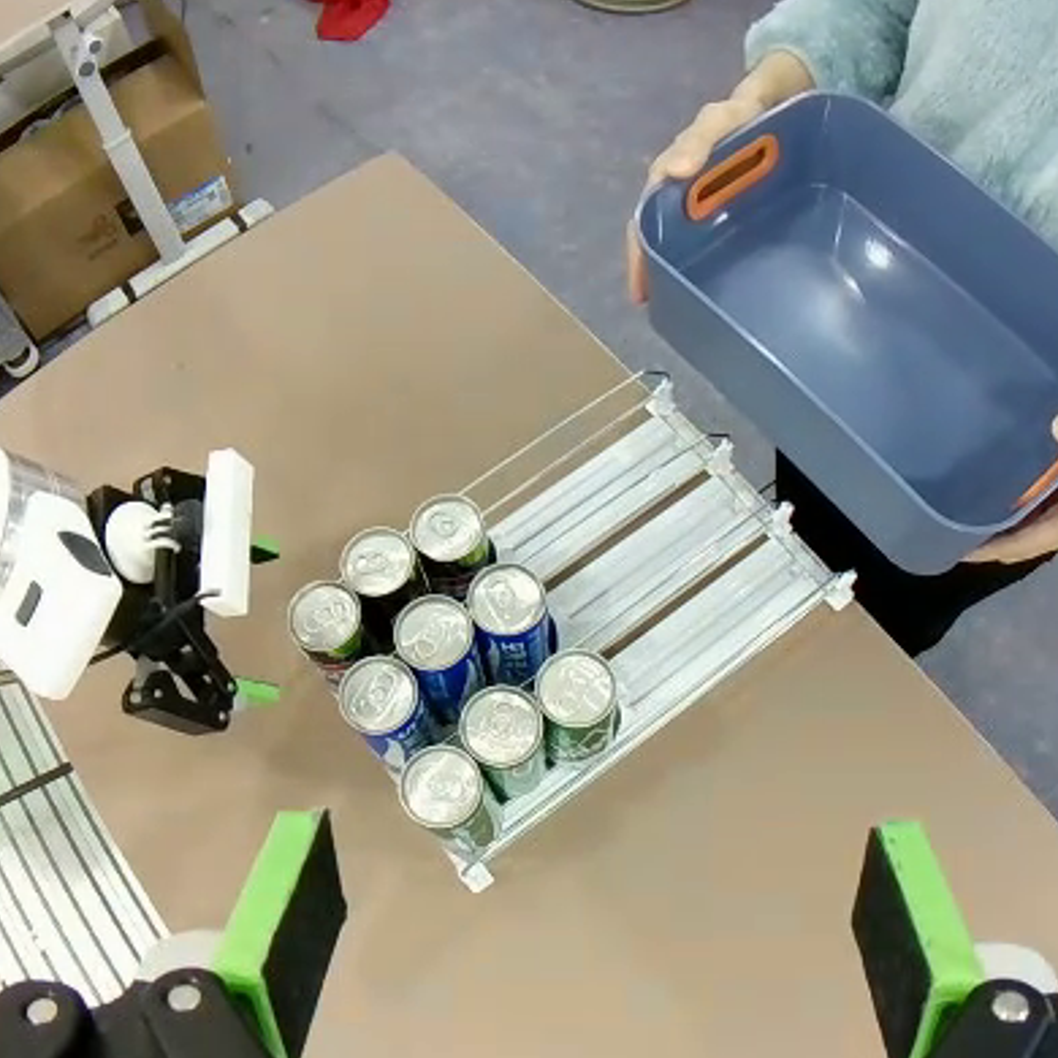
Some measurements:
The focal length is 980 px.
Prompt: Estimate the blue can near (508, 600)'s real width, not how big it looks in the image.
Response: 4.5 centimeters

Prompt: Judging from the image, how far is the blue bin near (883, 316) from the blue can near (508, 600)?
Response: 31.9 centimeters

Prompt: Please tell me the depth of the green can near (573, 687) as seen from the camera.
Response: 60.6 centimeters

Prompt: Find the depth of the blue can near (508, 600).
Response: 63.1 centimeters

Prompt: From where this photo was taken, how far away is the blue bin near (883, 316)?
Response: 63.1 centimeters

